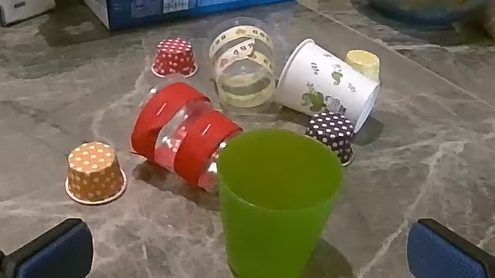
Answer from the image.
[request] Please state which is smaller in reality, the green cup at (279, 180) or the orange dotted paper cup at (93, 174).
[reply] the orange dotted paper cup
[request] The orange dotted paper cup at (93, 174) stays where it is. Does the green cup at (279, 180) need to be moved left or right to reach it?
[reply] left
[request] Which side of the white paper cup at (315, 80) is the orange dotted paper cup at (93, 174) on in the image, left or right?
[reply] left
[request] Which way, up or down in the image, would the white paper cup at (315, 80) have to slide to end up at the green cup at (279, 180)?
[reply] down
